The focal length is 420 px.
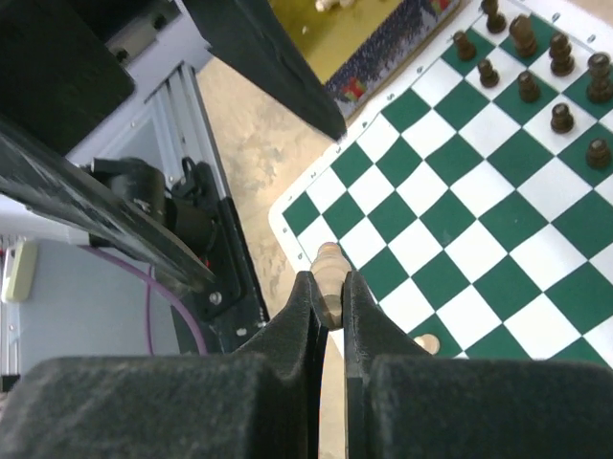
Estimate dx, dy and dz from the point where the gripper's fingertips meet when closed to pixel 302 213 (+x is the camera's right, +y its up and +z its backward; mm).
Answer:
(-13, 34, -290)

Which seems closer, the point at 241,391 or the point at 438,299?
the point at 241,391

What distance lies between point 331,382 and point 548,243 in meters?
0.257

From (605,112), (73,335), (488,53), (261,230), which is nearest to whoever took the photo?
(605,112)

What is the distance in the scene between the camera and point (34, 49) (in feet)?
0.448

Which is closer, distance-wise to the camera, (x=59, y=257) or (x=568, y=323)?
(x=568, y=323)

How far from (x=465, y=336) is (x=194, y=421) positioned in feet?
1.037

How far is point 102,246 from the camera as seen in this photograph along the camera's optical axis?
41.6cm

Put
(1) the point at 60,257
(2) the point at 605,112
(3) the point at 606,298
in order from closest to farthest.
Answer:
(3) the point at 606,298 → (2) the point at 605,112 → (1) the point at 60,257

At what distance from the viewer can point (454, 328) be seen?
31.7 cm

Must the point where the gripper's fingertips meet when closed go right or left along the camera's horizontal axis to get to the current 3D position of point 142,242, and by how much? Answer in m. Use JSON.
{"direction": "left", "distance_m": 0.056}

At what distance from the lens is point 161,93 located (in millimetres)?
664

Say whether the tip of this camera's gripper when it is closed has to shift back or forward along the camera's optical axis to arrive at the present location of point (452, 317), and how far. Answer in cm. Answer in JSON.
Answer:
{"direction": "forward", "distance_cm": 17.1}

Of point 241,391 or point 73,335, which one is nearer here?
point 241,391

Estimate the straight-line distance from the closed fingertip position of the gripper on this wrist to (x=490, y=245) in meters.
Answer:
0.214

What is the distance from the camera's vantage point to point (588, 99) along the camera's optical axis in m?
0.296

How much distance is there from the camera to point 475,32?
36.5 centimetres

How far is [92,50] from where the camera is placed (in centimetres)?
14.9

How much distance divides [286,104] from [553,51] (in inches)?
9.92

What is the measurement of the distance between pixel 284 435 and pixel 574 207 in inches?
12.19

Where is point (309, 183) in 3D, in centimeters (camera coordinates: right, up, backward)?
(0.5, 4.9, -44.3)

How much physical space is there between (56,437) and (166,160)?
0.618 meters

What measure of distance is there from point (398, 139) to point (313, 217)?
11.5cm

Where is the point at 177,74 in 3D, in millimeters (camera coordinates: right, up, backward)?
(-194, 236, -649)

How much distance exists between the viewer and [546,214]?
296 millimetres

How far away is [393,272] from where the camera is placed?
1.183 feet

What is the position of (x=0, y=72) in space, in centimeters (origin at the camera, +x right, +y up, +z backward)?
(-9.3, 4.8, -13.4)
